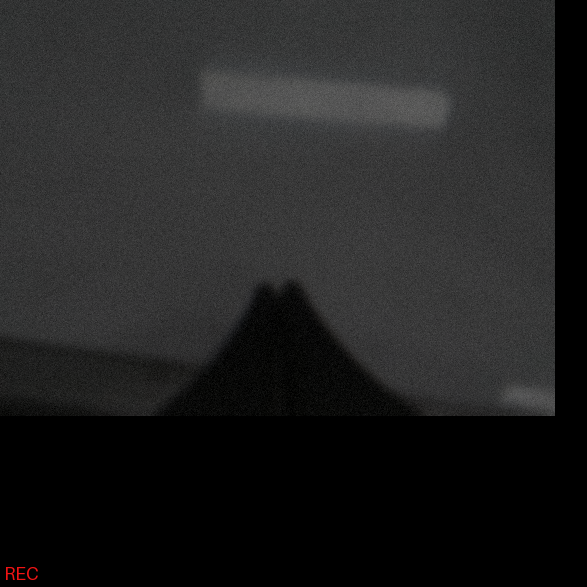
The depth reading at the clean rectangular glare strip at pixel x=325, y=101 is 184mm.
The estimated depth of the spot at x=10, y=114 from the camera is 175mm.
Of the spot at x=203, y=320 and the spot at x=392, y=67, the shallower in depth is the spot at x=203, y=320.
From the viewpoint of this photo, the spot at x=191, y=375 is 175mm away.
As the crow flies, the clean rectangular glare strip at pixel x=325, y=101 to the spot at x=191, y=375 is 128mm.
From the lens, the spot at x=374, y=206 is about 175mm away.
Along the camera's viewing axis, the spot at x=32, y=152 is 172mm out.
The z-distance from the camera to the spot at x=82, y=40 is 182mm.
